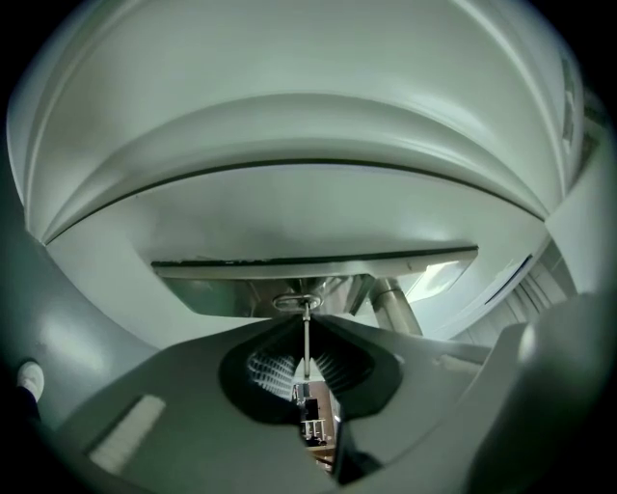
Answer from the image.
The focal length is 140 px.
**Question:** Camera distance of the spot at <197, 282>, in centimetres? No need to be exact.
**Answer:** 9

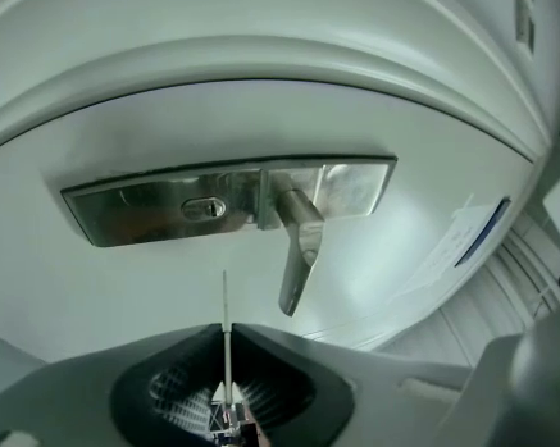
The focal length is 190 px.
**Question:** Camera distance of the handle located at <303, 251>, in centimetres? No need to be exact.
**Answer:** 14

